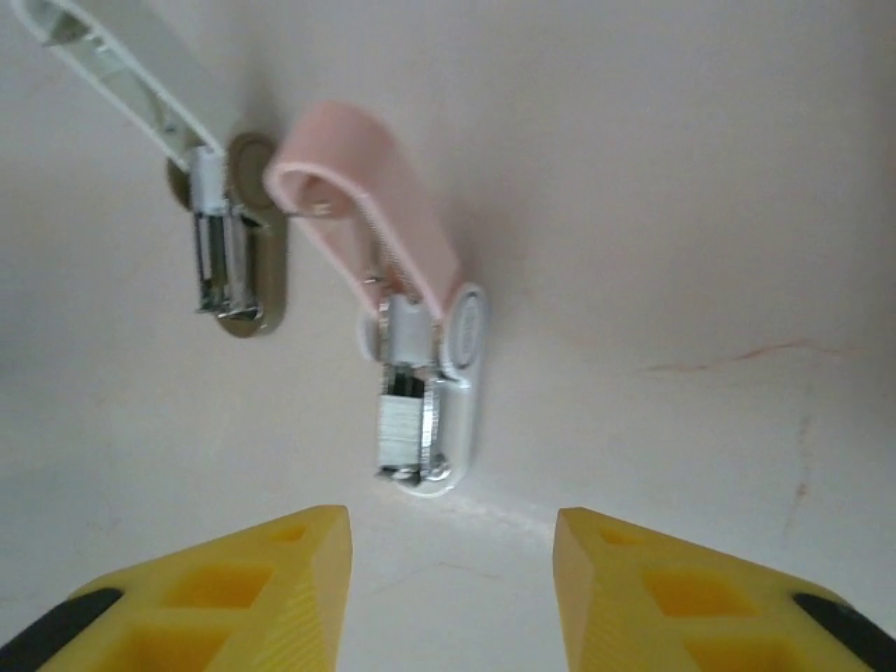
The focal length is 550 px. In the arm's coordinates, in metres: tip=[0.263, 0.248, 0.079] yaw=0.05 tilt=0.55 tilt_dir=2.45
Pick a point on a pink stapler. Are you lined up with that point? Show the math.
Pink stapler: pixel (420, 367)
Spot straight below the gripper: (549, 434)
Gap right in the picture ≈ -0.029 m
Gap up in the picture ≈ 0.019 m
Picture right, in the arm's axes = (cos(yaw), sin(yaw)) = (cos(0.05), sin(0.05)) = (0.999, 0.050)
Picture up, in the arm's axes = (-sin(yaw), cos(yaw)) = (-0.050, 0.999)
Move = gap right × picture right + gap up × picture up = -0.029 × (0.999, 0.050) + 0.019 × (-0.050, 0.999) = (-0.030, 0.018) m
New position = tip + move = (0.263, 0.248) + (-0.030, 0.018) = (0.233, 0.266) m
Distance to move = √((-0.030)² + 0.018²) = 0.035 m
Lined up (within 0.02 m)? 0.035 ≥ 0.02, so no
